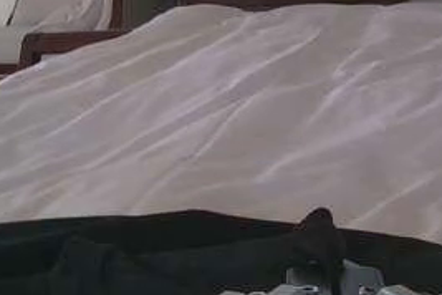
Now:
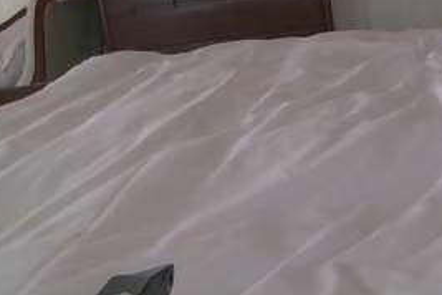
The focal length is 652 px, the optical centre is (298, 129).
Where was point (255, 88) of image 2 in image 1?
[343, 47]
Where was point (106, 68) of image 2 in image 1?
[191, 18]
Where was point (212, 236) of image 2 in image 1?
[317, 170]
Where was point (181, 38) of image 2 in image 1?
[255, 0]
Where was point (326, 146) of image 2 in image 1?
[423, 103]
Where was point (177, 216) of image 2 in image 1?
[281, 151]
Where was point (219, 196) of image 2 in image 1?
[319, 137]
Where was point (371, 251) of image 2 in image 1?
out of view
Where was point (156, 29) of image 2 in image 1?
out of view
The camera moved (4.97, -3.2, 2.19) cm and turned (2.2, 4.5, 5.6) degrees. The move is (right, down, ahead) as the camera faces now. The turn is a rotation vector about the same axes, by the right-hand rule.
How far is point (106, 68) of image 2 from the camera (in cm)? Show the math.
Same point in image 1: (191, 18)
Lens distortion: small
Corrected for the turn = (191, 18) rotated by (-2.2, -4.5, -5.6) degrees = (129, 56)
Shift in x = 129 - 106 = 23 px
Pixels from centre = 129 - 298 = -169 px
Depth = (focal length * move right - pixels from centre * move ahead) / shift = (652 * 4.97 - (-169) * 2.19) / 23 = (3240.44 - (-370.11)) / 23 = 3610.55 / 23 = 157.0 cm
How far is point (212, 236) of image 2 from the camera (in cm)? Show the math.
Same point in image 1: (317, 170)
Lens distortion: small
Corrected for the turn = (317, 170) rotated by (-2.2, -4.5, -5.6) degrees = (271, 196)
Shift in x = 271 - 212 = 59 px
Pixels from centre = 271 - 298 = -27 px
Depth = (focal length * move right - pixels from centre * move ahead) / shift = (652 * 4.97 - (-27) * 2.19) / 59 = (3240.44 - (-59.13)) / 59 = 3299.57 / 59 = 55.9 cm
